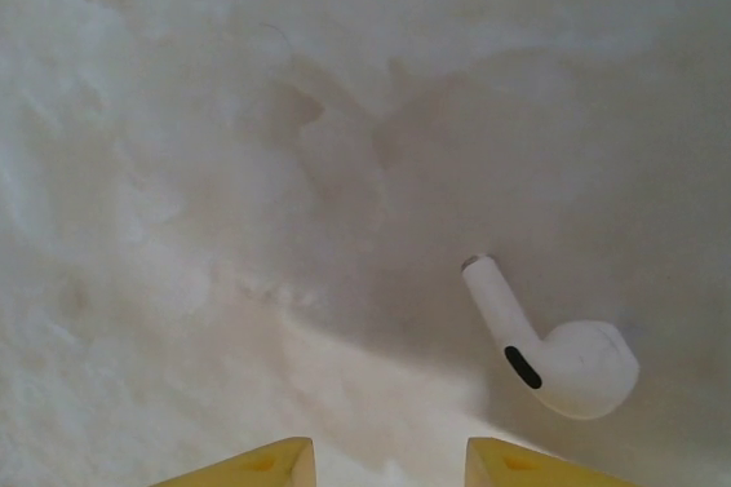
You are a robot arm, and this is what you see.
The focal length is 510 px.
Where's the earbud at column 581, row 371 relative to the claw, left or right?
right

